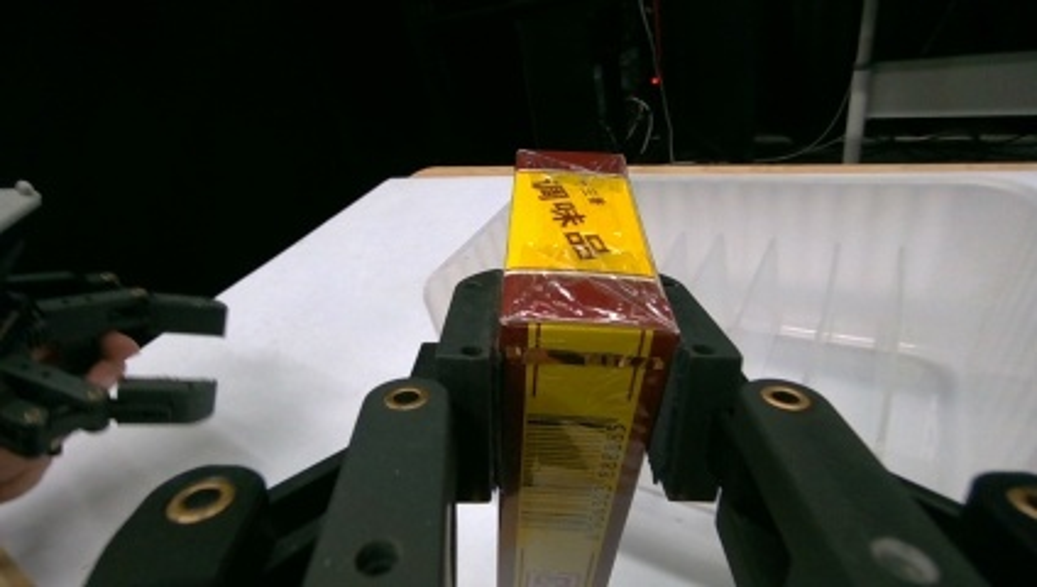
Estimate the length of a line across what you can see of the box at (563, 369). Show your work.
Actual span ≈ 2.4 cm
Edge pixels: (505, 369), (666, 369)
Apparent span = 666 - 505 = 161 px
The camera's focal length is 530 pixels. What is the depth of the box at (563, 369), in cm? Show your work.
Depth = focal length × actual span / apparent span = 530 × 2.4 / 161 = 7.9 cm
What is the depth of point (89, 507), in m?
0.323
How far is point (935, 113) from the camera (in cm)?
142.8
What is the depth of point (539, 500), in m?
0.096
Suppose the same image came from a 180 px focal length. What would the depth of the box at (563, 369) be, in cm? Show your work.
Depth = focal length × actual span / apparent span = 180 × 2.4 / 161 = 2.7 cm
